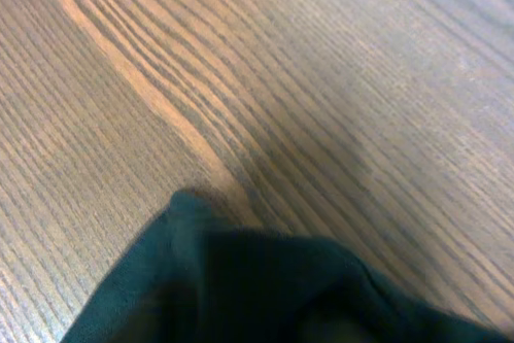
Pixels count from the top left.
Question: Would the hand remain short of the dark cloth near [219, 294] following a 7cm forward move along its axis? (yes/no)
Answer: No

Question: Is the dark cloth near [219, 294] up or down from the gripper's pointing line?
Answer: Down

